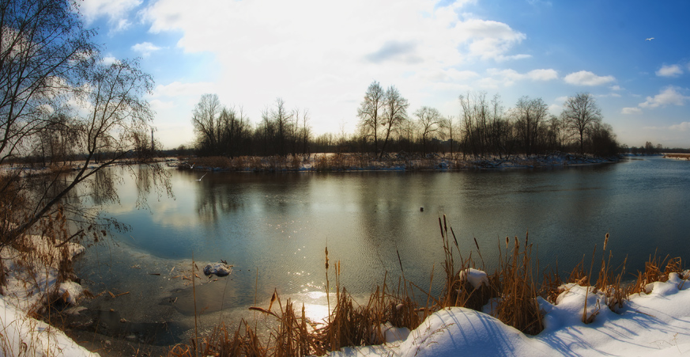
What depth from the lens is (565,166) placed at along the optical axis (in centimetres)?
3742

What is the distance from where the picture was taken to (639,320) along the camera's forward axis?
3090 mm

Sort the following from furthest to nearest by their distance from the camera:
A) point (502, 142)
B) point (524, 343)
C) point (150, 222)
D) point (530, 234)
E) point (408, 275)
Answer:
1. point (502, 142)
2. point (150, 222)
3. point (530, 234)
4. point (408, 275)
5. point (524, 343)

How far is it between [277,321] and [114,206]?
1174 cm

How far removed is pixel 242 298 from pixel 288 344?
266 centimetres

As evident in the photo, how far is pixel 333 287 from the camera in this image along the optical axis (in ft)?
18.5

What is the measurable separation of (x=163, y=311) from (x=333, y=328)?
118 inches

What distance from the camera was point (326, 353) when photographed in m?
3.11

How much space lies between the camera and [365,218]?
36.1 ft

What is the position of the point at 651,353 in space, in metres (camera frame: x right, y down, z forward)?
(2.18, 1.24, 2.43)

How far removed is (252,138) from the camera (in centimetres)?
5754

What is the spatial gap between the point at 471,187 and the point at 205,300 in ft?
51.3

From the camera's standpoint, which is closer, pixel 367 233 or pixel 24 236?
pixel 24 236

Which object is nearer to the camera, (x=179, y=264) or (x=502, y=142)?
(x=179, y=264)

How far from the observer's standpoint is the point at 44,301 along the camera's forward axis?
501 centimetres

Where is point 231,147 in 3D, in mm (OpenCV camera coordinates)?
(-15356, -4186, 49937)

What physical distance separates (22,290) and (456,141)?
50.4 meters

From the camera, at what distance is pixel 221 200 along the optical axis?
14896 mm

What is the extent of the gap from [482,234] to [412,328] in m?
5.64

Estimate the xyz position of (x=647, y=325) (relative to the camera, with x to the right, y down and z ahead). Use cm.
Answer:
(264, 128, 299)

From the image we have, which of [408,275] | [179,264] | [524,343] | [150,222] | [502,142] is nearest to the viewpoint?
[524,343]

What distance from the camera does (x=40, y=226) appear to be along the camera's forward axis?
8.25m

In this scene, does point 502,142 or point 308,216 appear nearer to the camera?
point 308,216
